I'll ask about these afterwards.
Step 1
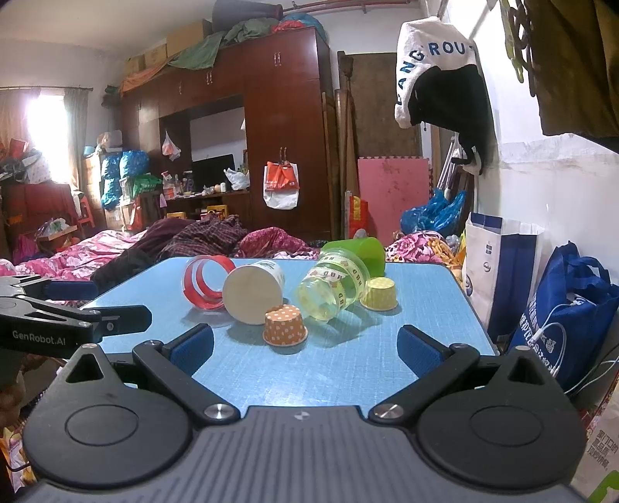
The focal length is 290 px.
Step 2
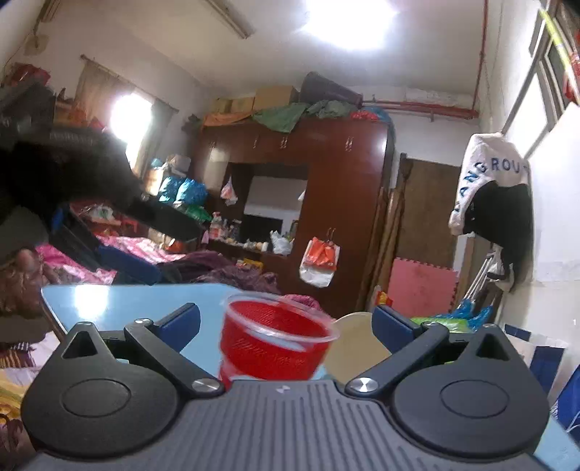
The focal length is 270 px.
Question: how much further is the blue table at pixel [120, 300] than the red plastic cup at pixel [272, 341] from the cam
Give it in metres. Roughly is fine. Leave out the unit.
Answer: 0.16

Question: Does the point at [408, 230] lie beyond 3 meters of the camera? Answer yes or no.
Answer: No.

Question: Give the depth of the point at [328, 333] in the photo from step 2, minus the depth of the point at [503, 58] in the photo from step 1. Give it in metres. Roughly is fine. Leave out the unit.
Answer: -0.54

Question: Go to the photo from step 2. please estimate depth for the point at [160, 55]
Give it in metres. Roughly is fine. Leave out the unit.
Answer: 2.93

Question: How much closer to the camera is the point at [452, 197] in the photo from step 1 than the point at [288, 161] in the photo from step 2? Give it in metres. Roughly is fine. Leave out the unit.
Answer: 1.14

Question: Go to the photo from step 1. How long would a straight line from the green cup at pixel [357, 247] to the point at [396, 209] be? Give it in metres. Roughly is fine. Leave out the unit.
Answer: 2.38

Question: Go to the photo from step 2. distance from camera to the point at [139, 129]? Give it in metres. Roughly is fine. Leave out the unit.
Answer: 2.97

